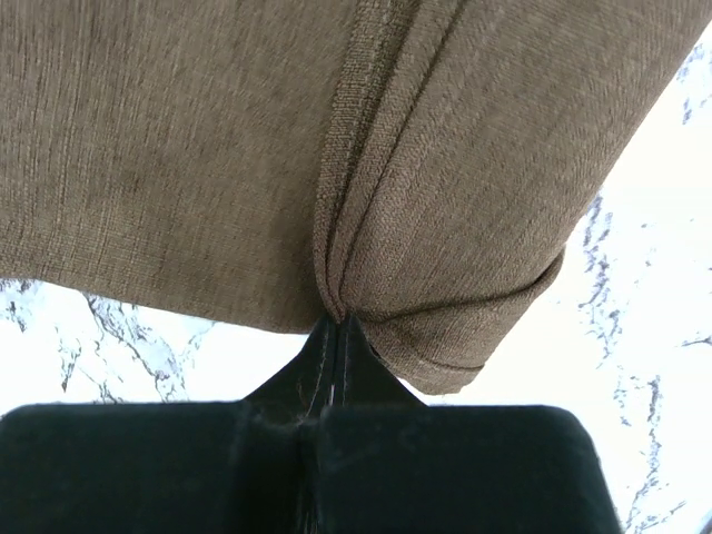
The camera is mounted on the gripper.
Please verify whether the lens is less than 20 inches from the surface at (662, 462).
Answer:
yes
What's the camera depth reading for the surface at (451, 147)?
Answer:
4.7 inches
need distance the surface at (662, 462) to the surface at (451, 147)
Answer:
9.3 inches
